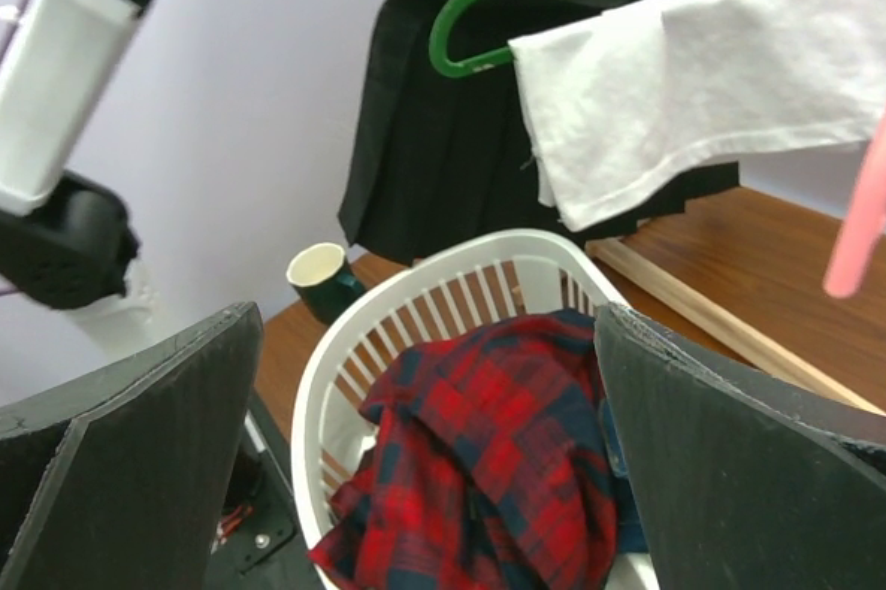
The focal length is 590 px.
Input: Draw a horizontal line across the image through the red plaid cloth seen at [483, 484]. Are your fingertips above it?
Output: Yes.
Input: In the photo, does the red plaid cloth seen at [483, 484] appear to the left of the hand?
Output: No.
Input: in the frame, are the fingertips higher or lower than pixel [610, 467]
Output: Higher.
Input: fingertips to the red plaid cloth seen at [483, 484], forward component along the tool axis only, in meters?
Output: 0.060
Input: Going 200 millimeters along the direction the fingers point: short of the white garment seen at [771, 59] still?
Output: Yes.
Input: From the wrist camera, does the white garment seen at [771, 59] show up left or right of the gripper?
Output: right
